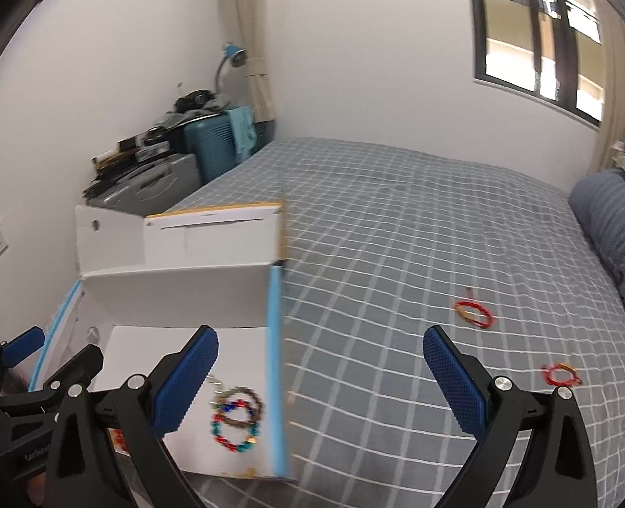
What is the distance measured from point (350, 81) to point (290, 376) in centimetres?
117.4

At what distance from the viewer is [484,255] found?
51.0 cm

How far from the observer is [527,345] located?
0.290m

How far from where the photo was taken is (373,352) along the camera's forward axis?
327mm

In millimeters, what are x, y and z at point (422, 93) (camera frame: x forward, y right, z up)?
(871, 465, 697)

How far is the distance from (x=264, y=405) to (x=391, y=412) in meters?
0.156

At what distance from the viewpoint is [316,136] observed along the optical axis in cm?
119.4

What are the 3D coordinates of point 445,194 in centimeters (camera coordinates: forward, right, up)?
(77.6, 45.2, 20.6)

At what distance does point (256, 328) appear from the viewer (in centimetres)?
36.6

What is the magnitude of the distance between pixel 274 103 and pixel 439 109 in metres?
0.818

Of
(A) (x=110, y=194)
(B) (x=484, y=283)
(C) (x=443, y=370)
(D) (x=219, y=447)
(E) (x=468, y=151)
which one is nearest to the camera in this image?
(C) (x=443, y=370)

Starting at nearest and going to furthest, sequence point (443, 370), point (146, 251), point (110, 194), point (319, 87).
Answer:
1. point (443, 370)
2. point (146, 251)
3. point (110, 194)
4. point (319, 87)

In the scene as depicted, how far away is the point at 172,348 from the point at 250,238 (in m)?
0.277

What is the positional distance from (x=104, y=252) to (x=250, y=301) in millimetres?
307

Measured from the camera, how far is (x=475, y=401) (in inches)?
2.27

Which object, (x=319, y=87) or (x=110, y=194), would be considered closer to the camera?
(x=110, y=194)

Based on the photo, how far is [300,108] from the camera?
1.138 metres

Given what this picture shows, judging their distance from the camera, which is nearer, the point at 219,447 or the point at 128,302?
the point at 219,447

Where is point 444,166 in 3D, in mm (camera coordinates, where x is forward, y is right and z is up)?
(905, 537, 363)

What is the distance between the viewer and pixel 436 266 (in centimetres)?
48.7

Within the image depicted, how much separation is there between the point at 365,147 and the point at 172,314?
1.009 metres

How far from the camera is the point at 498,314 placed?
0.359m
